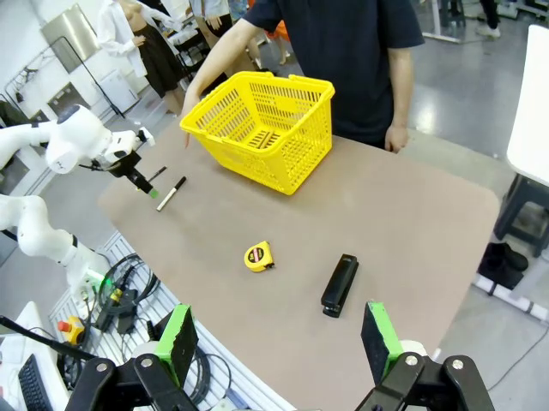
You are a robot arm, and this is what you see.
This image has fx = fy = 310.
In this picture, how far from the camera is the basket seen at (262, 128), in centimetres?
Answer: 95.2
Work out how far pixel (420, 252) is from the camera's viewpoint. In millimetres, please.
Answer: 568
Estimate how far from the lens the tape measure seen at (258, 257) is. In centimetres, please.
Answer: 66.1
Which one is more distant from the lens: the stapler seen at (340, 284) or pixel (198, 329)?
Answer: pixel (198, 329)
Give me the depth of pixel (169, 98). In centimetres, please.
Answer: 237.2
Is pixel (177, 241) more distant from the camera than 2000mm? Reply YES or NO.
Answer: NO
